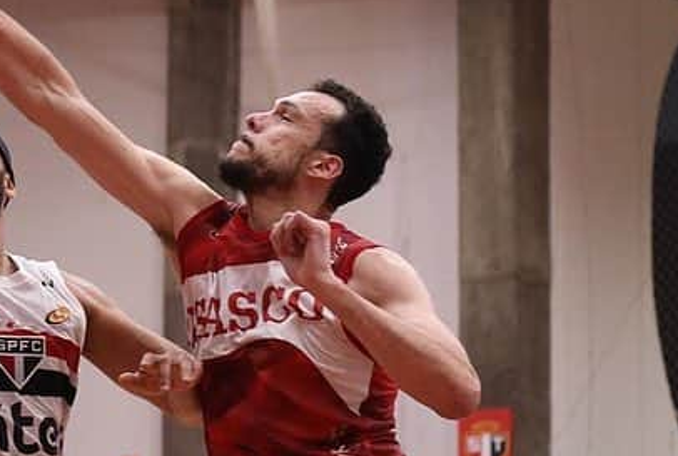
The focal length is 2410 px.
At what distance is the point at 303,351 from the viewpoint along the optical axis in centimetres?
511

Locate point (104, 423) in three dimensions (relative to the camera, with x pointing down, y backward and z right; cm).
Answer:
(160, -1966, -192)

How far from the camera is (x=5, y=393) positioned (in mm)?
5311

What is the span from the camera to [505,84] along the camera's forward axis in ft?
60.2

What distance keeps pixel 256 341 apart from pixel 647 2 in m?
15.4

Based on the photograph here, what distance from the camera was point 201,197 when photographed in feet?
18.0

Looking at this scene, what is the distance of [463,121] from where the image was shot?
18432 mm

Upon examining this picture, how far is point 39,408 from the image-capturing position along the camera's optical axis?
536 cm

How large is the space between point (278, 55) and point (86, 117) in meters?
13.7

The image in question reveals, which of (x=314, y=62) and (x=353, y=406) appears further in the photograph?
(x=314, y=62)

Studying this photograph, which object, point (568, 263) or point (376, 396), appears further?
point (568, 263)

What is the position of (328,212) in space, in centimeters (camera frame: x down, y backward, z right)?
(-3, -543, -2)

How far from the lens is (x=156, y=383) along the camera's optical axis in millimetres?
5132

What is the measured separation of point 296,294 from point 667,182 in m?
15.2

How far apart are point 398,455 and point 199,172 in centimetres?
1434

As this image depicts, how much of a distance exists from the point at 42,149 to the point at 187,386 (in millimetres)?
15269

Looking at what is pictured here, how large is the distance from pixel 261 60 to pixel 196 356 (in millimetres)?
14362

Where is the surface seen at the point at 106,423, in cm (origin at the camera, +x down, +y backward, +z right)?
(160, -1964, -191)

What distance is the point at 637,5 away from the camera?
1998 cm

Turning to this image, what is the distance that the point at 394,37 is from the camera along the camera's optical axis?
19.0 m

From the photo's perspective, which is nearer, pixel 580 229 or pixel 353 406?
pixel 353 406
